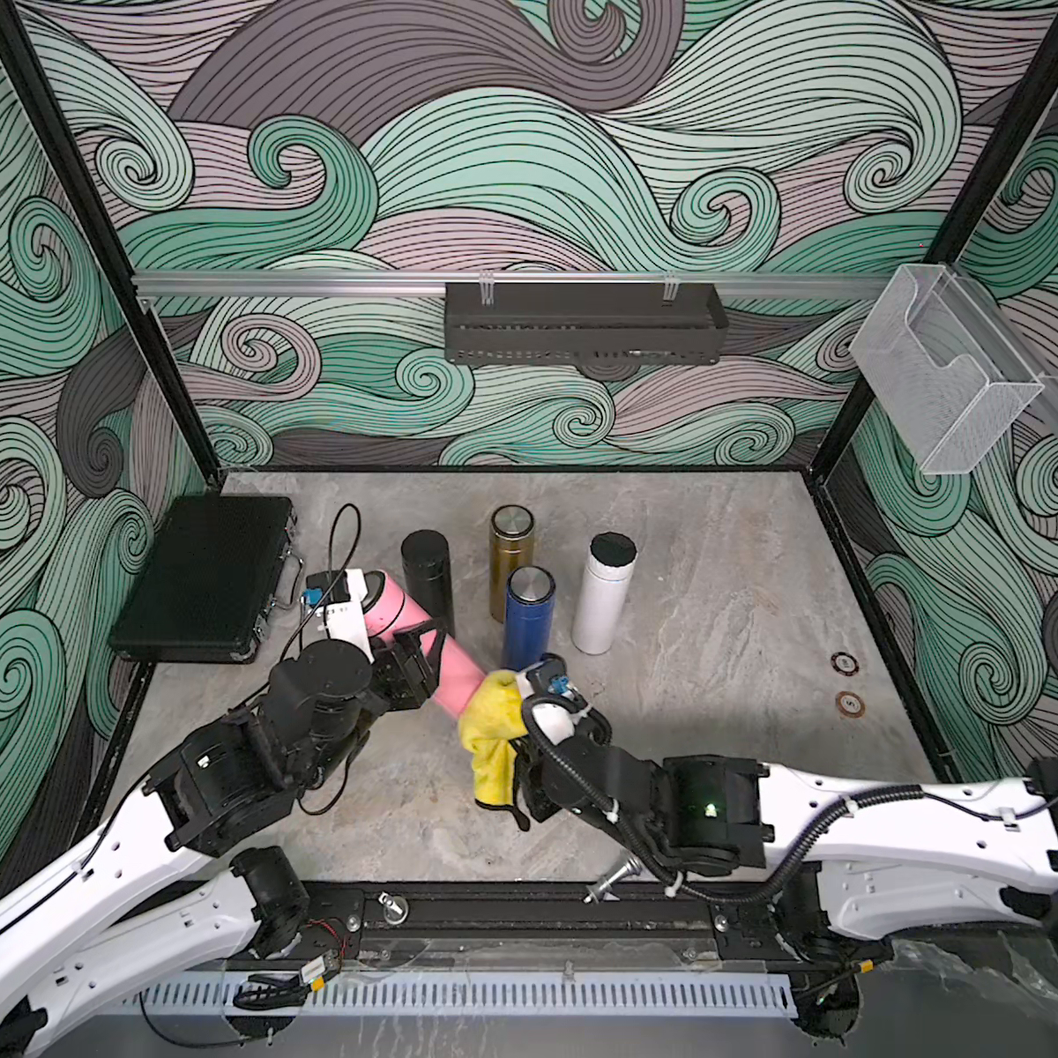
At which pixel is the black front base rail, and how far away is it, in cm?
(437, 915), 76.1 cm
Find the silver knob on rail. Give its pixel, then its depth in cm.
(396, 912), 72.5 cm
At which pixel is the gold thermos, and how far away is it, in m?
(512, 530), 0.866 m
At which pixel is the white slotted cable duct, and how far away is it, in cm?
(140, 995), 70.3 cm
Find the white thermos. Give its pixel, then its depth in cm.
(612, 559), 83.0 cm
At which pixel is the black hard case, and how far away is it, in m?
(204, 547), 1.053 m
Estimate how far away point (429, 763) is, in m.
0.875
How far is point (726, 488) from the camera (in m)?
1.213
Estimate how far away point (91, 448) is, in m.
0.915
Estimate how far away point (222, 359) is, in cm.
109.6
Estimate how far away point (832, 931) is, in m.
0.612
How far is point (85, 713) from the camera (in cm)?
89.9
